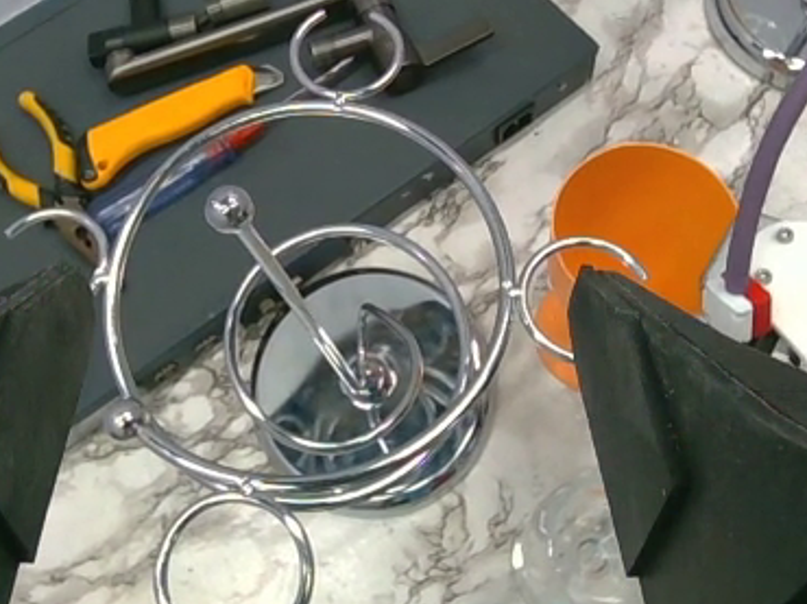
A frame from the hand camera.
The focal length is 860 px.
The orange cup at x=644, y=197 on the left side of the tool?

no

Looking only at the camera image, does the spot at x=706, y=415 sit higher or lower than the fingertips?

lower

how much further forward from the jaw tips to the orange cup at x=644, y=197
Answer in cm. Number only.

18.1

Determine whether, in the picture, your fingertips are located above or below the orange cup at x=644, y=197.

below

